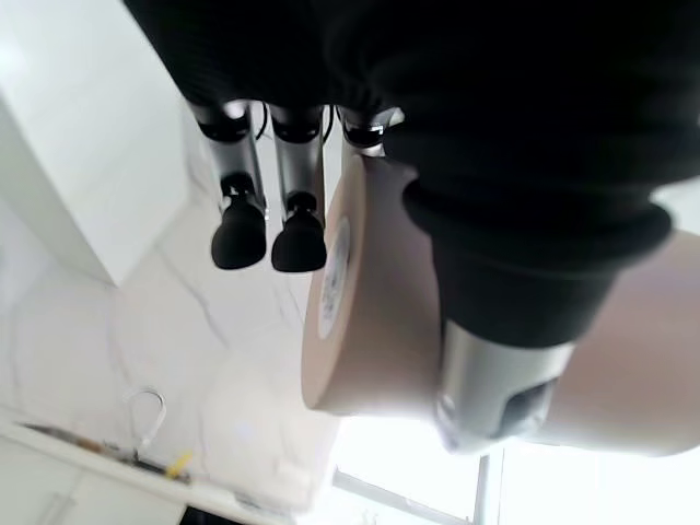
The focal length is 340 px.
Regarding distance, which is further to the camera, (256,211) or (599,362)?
(256,211)

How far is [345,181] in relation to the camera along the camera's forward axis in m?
0.12

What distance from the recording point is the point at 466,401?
8.5 centimetres

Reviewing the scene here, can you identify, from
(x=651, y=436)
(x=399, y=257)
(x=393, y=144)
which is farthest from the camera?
(x=651, y=436)

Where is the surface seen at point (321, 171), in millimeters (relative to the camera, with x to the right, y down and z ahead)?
(-13, -42, 130)

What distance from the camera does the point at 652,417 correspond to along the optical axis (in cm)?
10.6

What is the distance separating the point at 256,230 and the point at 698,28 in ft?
0.36

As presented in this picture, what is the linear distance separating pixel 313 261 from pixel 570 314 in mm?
77

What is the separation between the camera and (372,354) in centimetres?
9.0

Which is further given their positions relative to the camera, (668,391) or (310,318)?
(310,318)

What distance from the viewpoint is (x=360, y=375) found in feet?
0.30

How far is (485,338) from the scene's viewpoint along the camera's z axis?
0.07 meters

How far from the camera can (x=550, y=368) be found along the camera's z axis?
7.6 centimetres

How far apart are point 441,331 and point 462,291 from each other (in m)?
0.02

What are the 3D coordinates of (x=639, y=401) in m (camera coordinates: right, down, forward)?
(0.089, 0.038, 0.105)

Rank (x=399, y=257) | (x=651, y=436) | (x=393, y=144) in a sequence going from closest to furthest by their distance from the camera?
(x=393, y=144), (x=399, y=257), (x=651, y=436)

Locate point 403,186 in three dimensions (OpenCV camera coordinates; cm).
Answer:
(1.3, -2.6, 9.5)

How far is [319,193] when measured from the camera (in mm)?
133

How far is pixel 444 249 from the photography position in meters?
0.07

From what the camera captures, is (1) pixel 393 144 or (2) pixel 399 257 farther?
(2) pixel 399 257

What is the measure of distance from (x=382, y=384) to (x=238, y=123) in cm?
9.3

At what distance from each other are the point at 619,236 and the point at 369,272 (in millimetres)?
51

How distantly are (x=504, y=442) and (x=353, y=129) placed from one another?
11.0 cm
